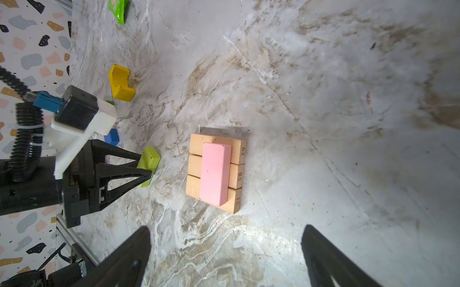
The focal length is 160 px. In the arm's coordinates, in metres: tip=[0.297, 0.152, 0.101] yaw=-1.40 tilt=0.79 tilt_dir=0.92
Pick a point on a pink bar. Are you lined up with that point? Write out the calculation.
Pink bar: pixel (215, 171)
Where the gripper would land, going straight down: (272, 199)
Error right in the image ≈ -0.050 m
Error up in the image ≈ 0.027 m
Image right, in the arm's axes = (cos(yaw), sin(yaw)) = (cos(-1.40), sin(-1.40)) = (0.170, -0.985)
Image up, in the arm's axes = (-sin(yaw), cos(yaw)) = (0.985, 0.170)
Move = error right · image right + error up · image up = -0.050 · (0.170, -0.985) + 0.027 · (0.985, 0.170) = (0.018, 0.054) m
New position = tip + move = (0.297, 0.152) + (0.018, 0.054) = (0.315, 0.206) m
Distance to move = √(0.018² + 0.054²) = 0.057 m
Lined up (within 0.02 m)? 0.057 ≥ 0.02, so no
